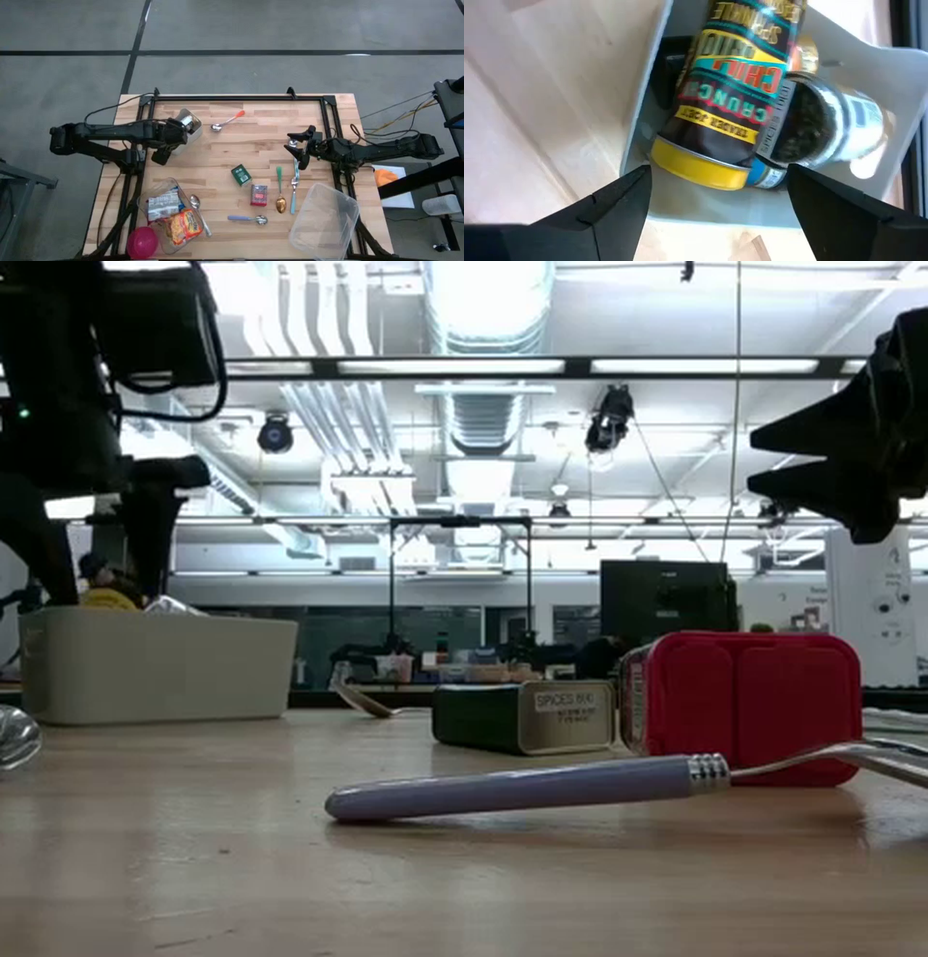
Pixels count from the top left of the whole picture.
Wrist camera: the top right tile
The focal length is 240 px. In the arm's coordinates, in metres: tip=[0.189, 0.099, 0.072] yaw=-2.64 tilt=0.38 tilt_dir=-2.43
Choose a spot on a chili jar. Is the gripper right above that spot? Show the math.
Chili jar: pixel (736, 86)
Going straight down, the gripper lands at: (719, 173)
Error right in the picture: about 0.009 m
Error up in the picture: about 0.039 m
Picture right, in the arm's axes = (cos(yaw), sin(yaw)) = (cos(-2.64), sin(-2.64)) = (-0.877, -0.481)
Picture up, in the arm's axes = (-sin(yaw), cos(yaw)) = (0.481, -0.877)
Move = error right * picture right + error up * picture up = 0.009 * (-0.877, -0.481) + 0.039 * (0.481, -0.877) = (0.011, -0.039) m
New position = tip + move = (0.189, 0.099) + (0.011, -0.039) = (0.200, 0.060) m
Distance to move = sqrt(0.011^2 + (-0.039)^2) = 0.041 m
Lined up (within 0.02 m)? 0.041 >= 0.02, so no
